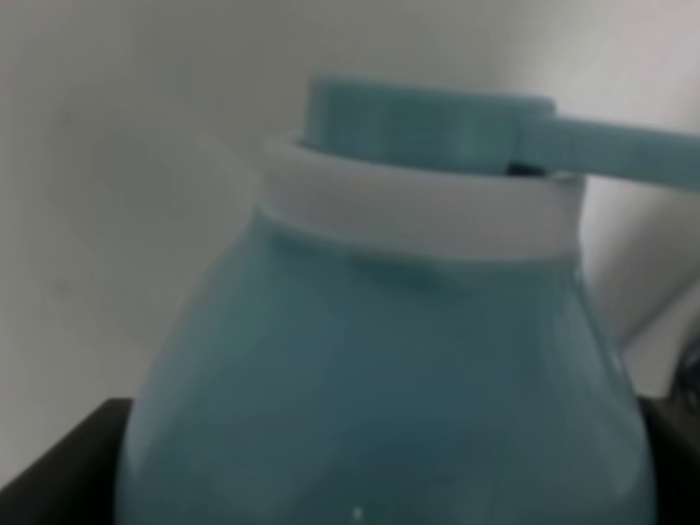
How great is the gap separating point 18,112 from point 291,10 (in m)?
0.07

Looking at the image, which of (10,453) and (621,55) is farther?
(10,453)

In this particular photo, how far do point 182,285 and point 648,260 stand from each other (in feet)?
0.37

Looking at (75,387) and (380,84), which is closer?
(380,84)

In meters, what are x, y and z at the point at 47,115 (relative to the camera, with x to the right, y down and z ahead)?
(-0.070, -0.034, 0.197)

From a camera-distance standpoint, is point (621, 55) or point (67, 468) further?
point (621, 55)

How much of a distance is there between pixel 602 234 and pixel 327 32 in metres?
0.08

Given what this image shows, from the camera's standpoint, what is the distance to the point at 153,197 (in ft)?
0.66

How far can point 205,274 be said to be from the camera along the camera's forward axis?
205mm

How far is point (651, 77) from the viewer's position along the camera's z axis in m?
0.18

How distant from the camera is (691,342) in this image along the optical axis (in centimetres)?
19.2

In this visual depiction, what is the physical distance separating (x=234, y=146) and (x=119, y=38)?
0.112ft

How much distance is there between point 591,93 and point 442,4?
0.04 meters

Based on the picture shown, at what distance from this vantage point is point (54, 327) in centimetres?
21.9

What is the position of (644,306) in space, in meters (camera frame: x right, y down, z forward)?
(0.070, 0.011, 0.197)

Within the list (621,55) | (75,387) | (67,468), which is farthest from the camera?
(75,387)

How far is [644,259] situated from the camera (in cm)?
19.2

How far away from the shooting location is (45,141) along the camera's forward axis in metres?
0.20

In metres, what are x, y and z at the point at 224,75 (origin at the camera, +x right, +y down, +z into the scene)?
(-0.028, -0.042, 0.188)

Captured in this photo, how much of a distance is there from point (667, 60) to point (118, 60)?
0.12 m

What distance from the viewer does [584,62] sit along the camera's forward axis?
0.18 meters

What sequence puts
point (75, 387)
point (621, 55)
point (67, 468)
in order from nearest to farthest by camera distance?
point (67, 468) → point (621, 55) → point (75, 387)

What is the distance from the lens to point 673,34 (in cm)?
17.2
